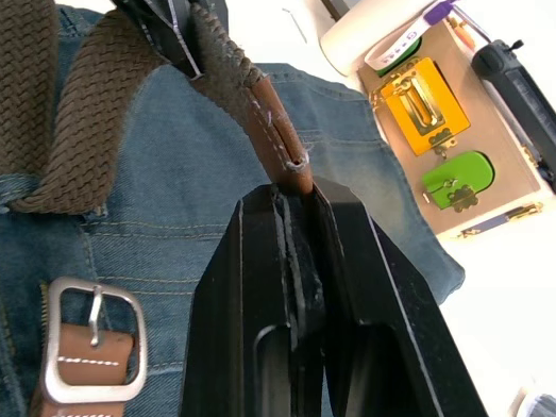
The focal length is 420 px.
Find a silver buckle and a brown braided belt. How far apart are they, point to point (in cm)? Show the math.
Silver buckle: pixel (63, 394), depth ≈ 13.1 cm
Brown braided belt: pixel (72, 157), depth ≈ 15.0 cm
Difference in the image plane ≈ 7.6 cm
Depth difference = 15.0 - 13.1 = 1.9 cm
Distance = √(difference in the image plane² + depth difference²) = √(7.6² + 1.9²) = 7.8 cm
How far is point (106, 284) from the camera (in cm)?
17.0
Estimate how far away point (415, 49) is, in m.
0.538
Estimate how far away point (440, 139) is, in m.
0.504
